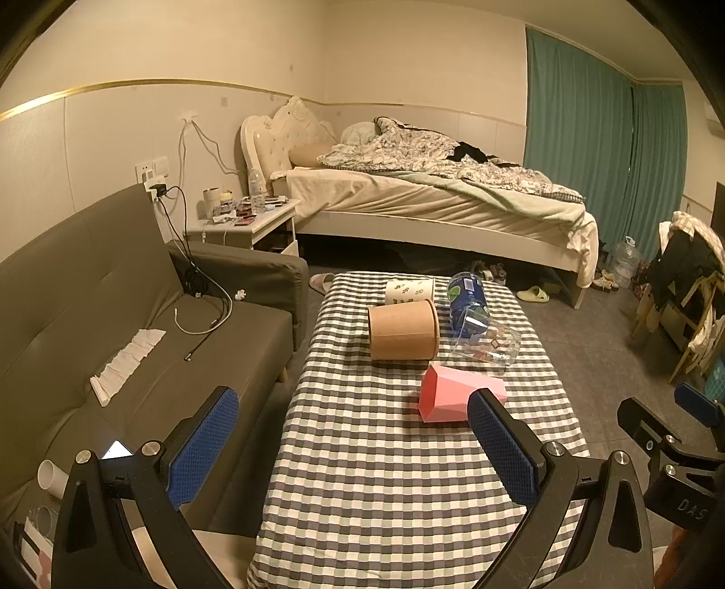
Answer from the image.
Find the distance between the pink faceted cup seen at column 453, row 397 and the camera. Answer in mm. No need to be exact. Answer in JSON. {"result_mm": 277}
In this picture, how far from the camera is the white leaf-print cup seen at column 410, row 290? Answer in mm. No need to be exact. Answer in JSON. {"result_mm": 443}
Find the depth of the brown paper cup seen at column 403, row 329. Answer in mm. No need to be exact. Answer in JSON. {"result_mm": 348}
Between the cluttered nightstand seen at column 245, row 222 and the checkered table seen at column 390, row 490, which is nearer the lens? Answer in JSON. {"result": "checkered table"}
What's the extra depth of the bed seen at column 431, row 200 beyond point column 112, row 331? Answer in mm. No need to be exact. Answer in JSON. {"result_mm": 692}
Answer this for the image: the blue printed cup seen at column 467, row 295 closer to the camera than the grey sofa seen at column 113, row 317? Answer in JSON. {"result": true}
